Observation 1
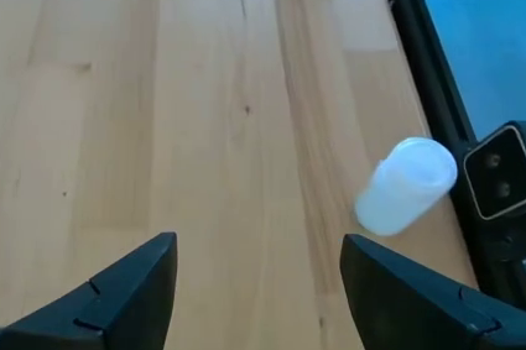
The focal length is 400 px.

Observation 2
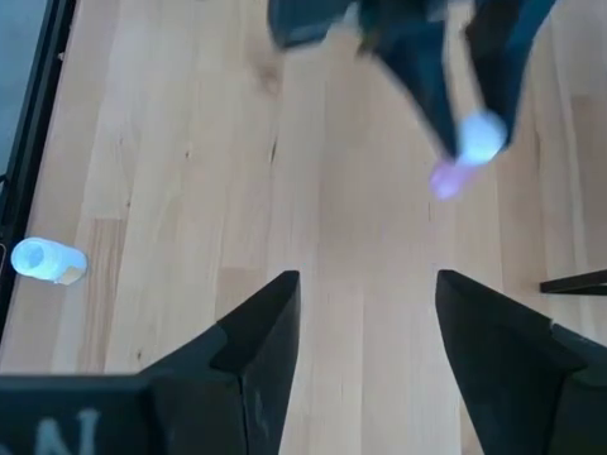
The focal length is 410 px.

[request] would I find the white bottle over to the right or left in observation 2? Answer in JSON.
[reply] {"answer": "left"}
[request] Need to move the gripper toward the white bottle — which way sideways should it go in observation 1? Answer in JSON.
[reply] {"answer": "right"}
